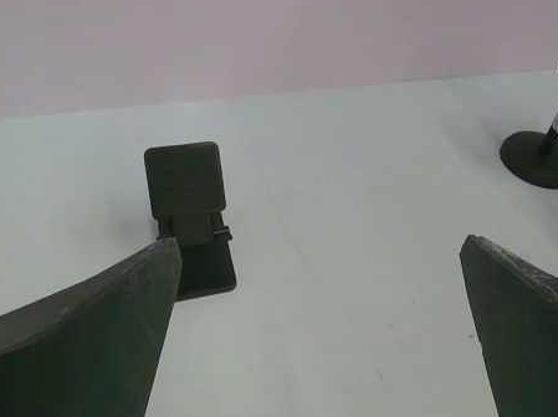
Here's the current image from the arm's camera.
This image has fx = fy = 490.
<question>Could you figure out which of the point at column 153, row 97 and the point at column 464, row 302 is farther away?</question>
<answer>point at column 153, row 97</answer>
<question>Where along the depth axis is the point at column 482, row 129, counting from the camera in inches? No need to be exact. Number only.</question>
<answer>28</answer>
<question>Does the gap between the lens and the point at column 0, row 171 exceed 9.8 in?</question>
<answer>Yes</answer>
